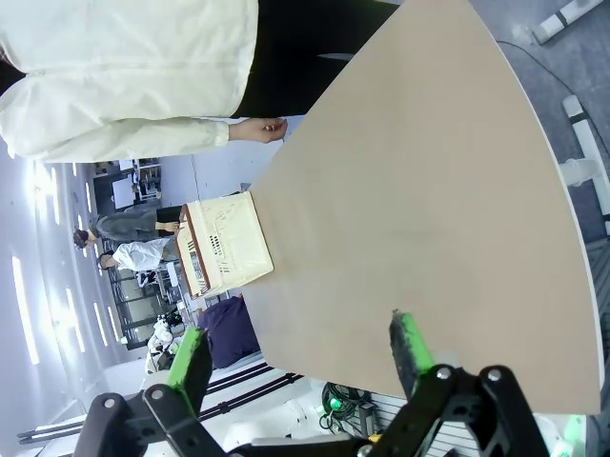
How far is the Shopping basket at [224, 244] from where the picture was taken? Answer in centimetres. A rough figure will do.
=> 96cm
Is it the point at [551, 248] or the point at [426, 107] that's farther from the camera?
=> The point at [426, 107]
How far is the point at [261, 15] from where the picture was taken? Answer in centimetres. A rough figure will do.
=> 65cm
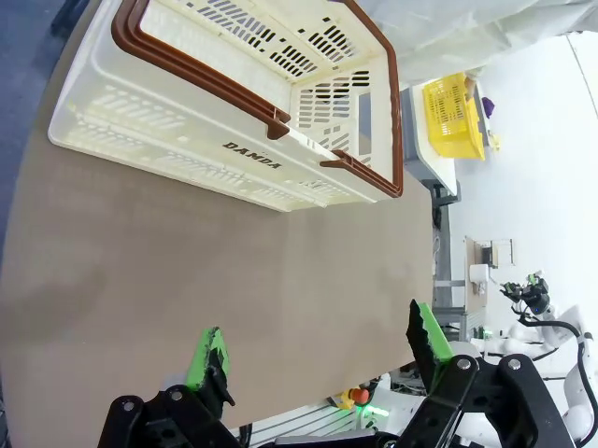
How far is the Shopping basket at [187, 141] from where the picture was taken? Answer in centimetres. A rough figure will do.
=> 29cm
Is it the point at [177, 366] or the point at [394, 365] that's farther from the camera?
=> The point at [394, 365]
How far is the point at [557, 191] from where the picture was taken? Answer in centimetres. A rough figure will do.
=> 331cm
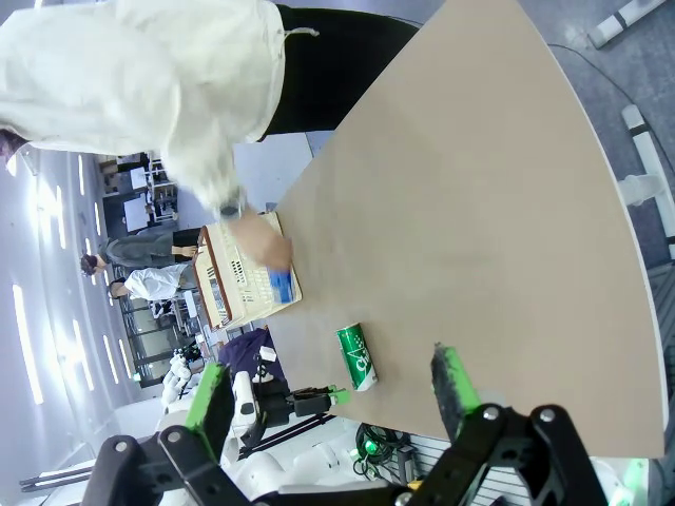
How far is the point at [24, 320] from where the picture was taken? Answer in centimetres. A rough figure will do.
=> 286cm
Is it the point at [623, 462] or the point at [286, 172] that's farther from the camera?
=> The point at [286, 172]
How far is the point at [293, 449] from where the picture was taken? Answer in centimetres. A rough figure will do.
=> 161cm
